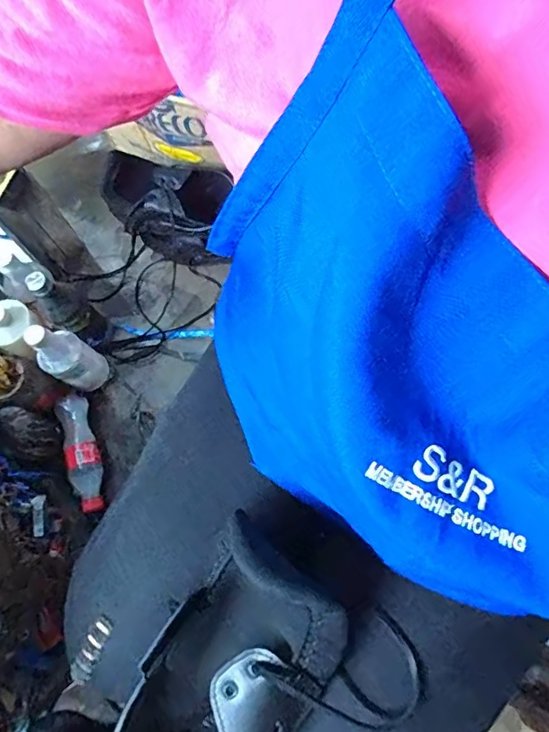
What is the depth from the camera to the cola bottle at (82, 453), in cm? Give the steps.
Edges: (69, 394), (93, 513)
Real span across the view ~ 19.3 cm
Span in the image = sqrt((93 - 69)**2 + (513 - 394)**2) = 121 px
Focal length ~ 490 px
Distance = focal length * real span / span in the image = 490 * 19.3 / 121 = 78.2 cm
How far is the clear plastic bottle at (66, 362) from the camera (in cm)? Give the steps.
Edges: (25, 330), (105, 383)
Real span across the view ~ 14.9 cm
Span in the image = sqrt((105 - 25)**2 + (383 - 330)**2) = 96 px
Distance = focal length * real span / span in the image = 490 * 14.9 / 96 = 76.1 cm
